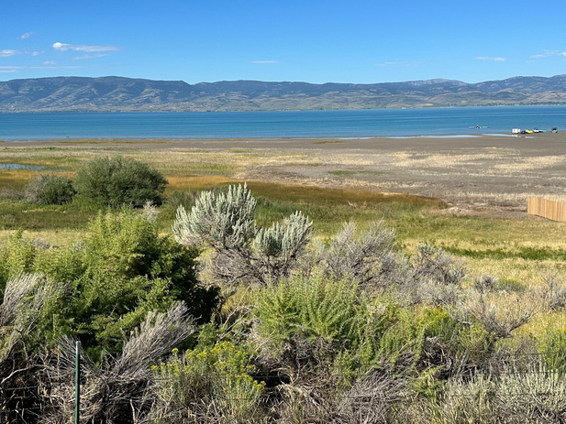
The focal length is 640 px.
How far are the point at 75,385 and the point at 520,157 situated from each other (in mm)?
70311

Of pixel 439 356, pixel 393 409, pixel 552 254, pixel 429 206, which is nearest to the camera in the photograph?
pixel 393 409

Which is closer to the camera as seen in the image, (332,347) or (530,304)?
(332,347)

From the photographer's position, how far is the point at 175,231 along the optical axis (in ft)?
36.7

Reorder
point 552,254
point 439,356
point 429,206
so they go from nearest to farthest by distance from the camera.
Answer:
point 439,356, point 552,254, point 429,206

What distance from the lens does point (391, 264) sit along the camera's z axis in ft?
34.3

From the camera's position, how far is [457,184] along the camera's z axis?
47711mm

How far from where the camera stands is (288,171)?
190 ft

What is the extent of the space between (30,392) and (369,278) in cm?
577

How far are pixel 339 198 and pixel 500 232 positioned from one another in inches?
507

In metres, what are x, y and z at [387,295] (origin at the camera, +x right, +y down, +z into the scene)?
(1.15, 0.92, 6.94)

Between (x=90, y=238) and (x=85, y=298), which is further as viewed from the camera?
(x=90, y=238)

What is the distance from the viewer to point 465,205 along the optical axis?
37.1m

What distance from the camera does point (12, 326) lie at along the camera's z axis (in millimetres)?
4874

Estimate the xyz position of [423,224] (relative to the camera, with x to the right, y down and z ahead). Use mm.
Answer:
(6311, 591, 28500)

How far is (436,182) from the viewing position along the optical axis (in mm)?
48971

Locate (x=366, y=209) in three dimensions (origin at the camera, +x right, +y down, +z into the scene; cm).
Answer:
(437, -12, 3328)

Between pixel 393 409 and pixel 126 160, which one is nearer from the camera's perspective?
pixel 393 409

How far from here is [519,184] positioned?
47.1 meters

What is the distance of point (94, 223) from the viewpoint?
764 cm

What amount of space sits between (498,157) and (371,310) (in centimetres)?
6771

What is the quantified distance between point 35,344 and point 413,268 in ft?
29.7

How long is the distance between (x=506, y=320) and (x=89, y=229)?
5.22 m
